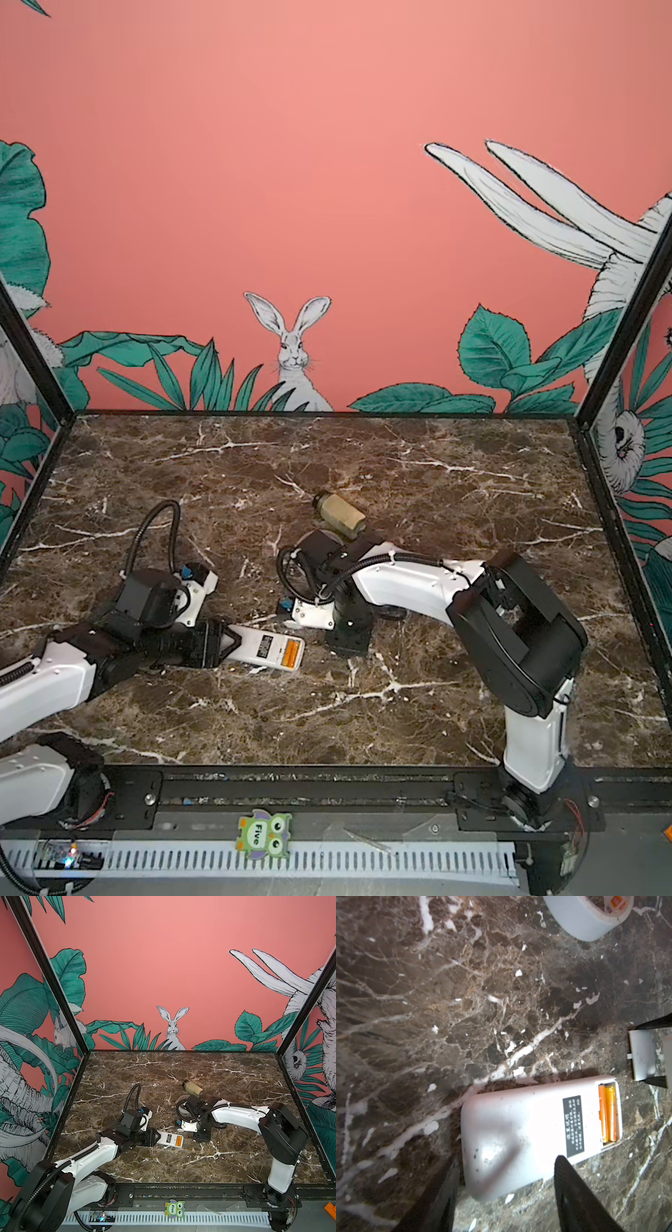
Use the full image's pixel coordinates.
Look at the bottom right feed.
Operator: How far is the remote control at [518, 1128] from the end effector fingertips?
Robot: 0.022 m
